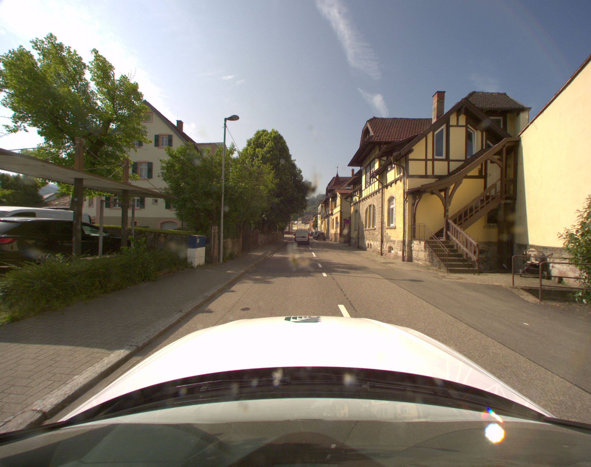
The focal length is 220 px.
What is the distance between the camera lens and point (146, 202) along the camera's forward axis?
23.0 m

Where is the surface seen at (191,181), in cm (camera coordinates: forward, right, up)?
(907, -445, 205)

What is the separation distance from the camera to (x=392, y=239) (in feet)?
45.1

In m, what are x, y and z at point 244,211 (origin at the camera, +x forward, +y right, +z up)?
(11.77, -2.95, 1.07)

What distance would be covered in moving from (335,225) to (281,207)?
16.0m

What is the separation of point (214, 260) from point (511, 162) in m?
15.6

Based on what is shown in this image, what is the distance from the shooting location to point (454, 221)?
10364mm

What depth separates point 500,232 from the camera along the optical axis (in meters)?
10.7

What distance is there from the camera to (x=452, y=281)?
7.10 meters

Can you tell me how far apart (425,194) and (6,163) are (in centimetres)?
1496

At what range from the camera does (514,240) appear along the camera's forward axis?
35.5ft

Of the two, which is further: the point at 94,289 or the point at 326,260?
the point at 326,260

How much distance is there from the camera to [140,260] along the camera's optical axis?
5.83 meters

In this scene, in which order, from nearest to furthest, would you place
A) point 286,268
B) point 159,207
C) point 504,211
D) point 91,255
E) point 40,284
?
point 40,284
point 91,255
point 286,268
point 504,211
point 159,207

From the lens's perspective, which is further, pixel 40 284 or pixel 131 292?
pixel 131 292

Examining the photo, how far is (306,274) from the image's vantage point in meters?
7.91

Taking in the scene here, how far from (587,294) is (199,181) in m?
12.8

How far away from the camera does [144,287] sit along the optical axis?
5.28 metres

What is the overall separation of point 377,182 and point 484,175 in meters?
6.23

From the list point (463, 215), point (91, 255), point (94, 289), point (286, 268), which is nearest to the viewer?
point (94, 289)

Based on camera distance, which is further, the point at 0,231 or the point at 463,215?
the point at 463,215

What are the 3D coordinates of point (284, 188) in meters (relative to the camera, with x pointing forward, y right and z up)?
(24.26, -1.62, 4.79)

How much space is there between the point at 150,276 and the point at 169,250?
1951 mm
